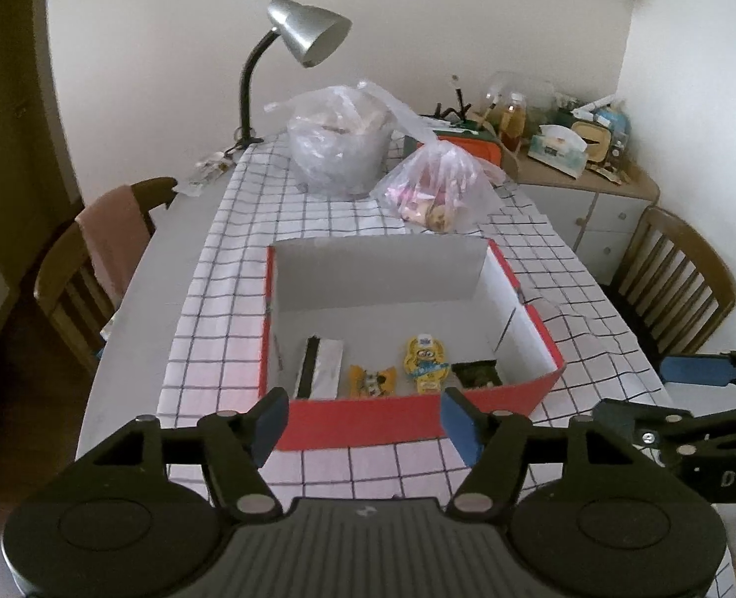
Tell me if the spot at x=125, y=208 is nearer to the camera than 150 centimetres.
Yep.
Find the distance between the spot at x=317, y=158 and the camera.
65 centimetres.
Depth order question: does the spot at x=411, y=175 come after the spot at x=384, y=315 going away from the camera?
Yep.
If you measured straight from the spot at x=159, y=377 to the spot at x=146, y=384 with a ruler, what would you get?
2 centimetres.
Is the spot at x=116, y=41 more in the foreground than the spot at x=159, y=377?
Nope.
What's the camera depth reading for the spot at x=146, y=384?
38 centimetres.
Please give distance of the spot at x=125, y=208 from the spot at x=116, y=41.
53 centimetres.
